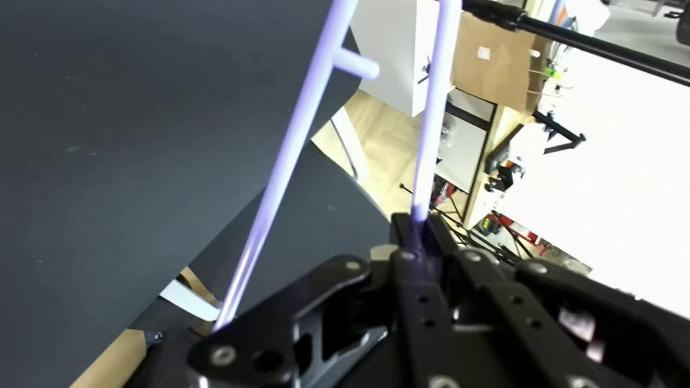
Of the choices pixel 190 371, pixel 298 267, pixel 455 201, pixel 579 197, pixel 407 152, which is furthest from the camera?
pixel 455 201

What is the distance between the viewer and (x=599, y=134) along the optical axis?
1787mm

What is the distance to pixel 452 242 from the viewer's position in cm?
14.1

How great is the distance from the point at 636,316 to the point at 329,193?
0.940 meters

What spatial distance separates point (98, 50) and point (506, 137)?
1.548 metres

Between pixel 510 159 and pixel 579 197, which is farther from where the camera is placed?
pixel 579 197

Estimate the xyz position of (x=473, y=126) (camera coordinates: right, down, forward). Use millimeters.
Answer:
(742, -406, 2320)

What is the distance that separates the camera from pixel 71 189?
19.85 inches

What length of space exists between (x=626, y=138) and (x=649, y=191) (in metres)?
0.265

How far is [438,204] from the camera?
3234 mm

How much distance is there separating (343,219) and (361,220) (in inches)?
1.91

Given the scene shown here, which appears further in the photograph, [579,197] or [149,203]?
[579,197]

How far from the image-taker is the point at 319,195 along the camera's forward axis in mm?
1025

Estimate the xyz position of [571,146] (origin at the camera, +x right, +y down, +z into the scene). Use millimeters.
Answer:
(908, -199, 1600)

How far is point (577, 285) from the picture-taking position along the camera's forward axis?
111 mm

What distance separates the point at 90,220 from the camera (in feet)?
1.773

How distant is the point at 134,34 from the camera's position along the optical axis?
1.520 ft
